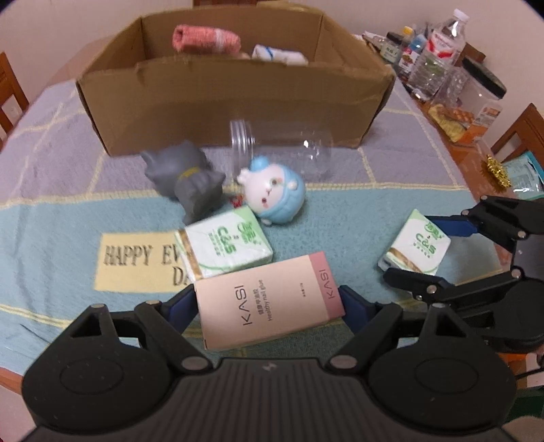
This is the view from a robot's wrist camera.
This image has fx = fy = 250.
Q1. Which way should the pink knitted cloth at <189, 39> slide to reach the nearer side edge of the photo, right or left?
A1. left

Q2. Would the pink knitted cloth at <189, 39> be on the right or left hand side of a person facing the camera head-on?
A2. right

